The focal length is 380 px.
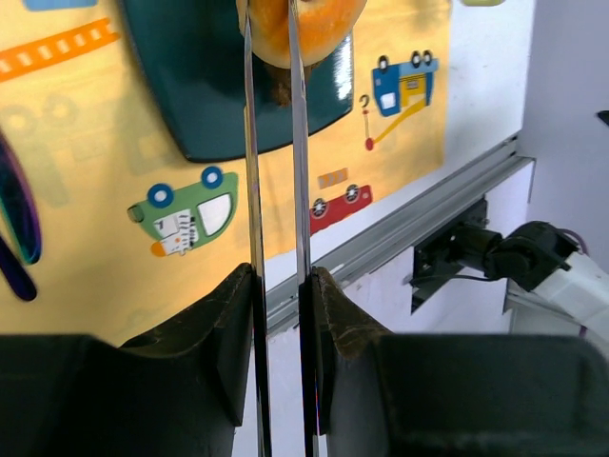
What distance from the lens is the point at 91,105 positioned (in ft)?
0.738

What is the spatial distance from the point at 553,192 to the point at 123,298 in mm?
770

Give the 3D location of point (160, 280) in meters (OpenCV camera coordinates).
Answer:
(-0.105, 0.037, 0.286)

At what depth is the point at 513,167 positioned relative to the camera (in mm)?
680

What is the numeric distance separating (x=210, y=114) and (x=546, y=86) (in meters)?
0.639

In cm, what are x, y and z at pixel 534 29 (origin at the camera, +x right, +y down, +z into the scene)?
(38.6, -32.9, 60.2)

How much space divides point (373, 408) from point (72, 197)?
245 mm

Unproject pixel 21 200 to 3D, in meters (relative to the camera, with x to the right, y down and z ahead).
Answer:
(-0.161, -0.018, 0.215)

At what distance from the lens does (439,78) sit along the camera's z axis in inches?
17.64

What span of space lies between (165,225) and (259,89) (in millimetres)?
122

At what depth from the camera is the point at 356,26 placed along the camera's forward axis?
341mm

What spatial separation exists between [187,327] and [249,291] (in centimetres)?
4.3

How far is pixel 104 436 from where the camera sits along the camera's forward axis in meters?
0.042

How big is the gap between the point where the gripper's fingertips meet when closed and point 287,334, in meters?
0.258

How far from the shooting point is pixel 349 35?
0.320m

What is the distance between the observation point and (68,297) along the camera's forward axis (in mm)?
247

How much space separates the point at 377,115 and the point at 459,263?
0.955 feet

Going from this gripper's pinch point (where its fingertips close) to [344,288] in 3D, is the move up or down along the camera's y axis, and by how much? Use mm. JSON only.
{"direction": "down", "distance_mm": 48}

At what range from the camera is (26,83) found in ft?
0.664

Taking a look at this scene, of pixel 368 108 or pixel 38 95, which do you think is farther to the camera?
pixel 368 108

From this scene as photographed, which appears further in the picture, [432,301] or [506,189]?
[506,189]

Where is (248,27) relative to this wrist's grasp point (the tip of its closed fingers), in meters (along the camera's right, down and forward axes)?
(-0.020, -0.123, 0.044)

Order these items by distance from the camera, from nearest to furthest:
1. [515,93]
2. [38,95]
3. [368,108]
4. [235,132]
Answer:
[38,95] → [235,132] → [368,108] → [515,93]

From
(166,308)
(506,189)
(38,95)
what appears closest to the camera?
(38,95)

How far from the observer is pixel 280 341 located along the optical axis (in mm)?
386

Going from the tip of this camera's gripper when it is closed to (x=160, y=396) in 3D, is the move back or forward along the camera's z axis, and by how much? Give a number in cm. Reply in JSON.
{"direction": "back", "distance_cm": 9.7}
